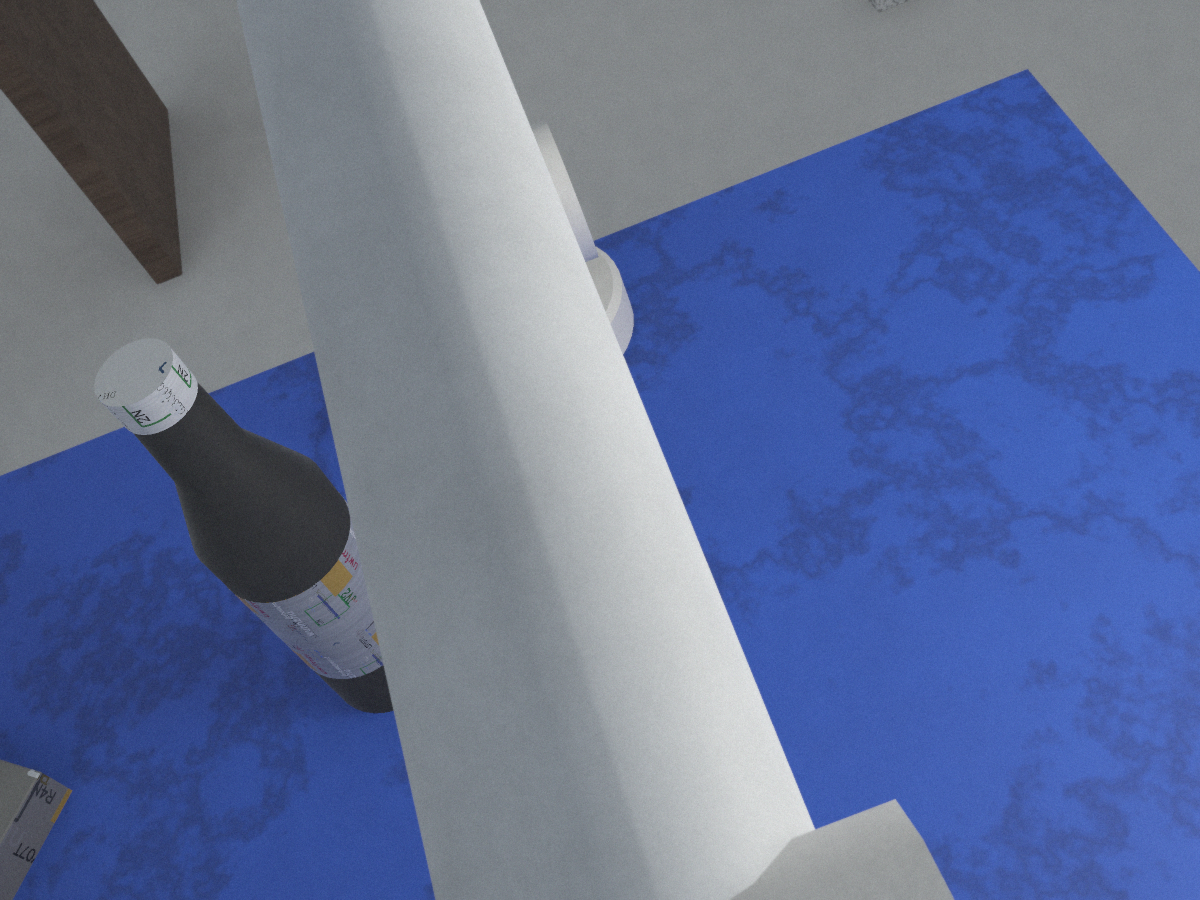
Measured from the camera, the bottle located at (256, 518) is 478 millimetres away.
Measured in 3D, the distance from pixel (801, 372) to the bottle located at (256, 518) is 301 millimetres.
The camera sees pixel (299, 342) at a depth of 1744 millimetres.
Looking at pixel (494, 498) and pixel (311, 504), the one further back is pixel (311, 504).
